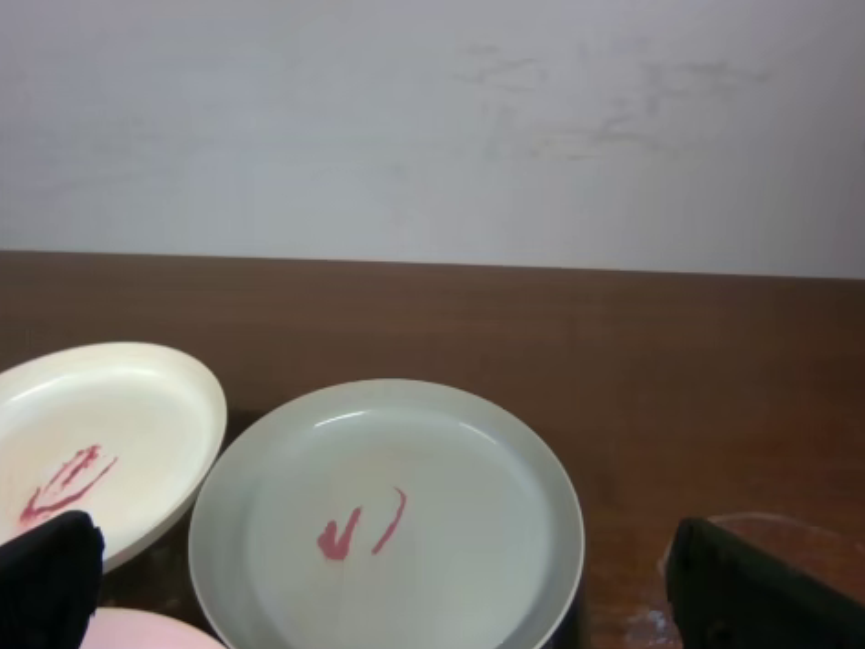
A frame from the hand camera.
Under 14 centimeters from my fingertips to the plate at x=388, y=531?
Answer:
No.
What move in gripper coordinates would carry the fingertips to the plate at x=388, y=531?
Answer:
Right 0.3 centimeters, down 15.0 centimeters and forward 16.1 centimeters.
